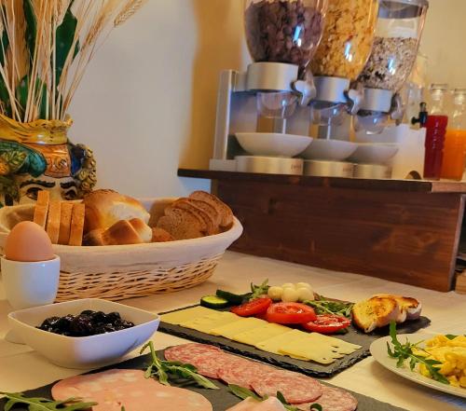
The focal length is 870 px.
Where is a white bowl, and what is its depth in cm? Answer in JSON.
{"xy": [83, 345], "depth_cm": 74.2}
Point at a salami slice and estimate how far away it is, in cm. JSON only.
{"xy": [288, 386], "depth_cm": 75.6}
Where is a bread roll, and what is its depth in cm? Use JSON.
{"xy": [111, 210], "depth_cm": 105.7}
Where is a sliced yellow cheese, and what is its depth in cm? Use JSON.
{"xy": [317, 348], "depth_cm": 85.9}
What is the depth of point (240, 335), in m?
0.881
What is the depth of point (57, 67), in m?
1.167
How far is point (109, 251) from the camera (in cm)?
93.2
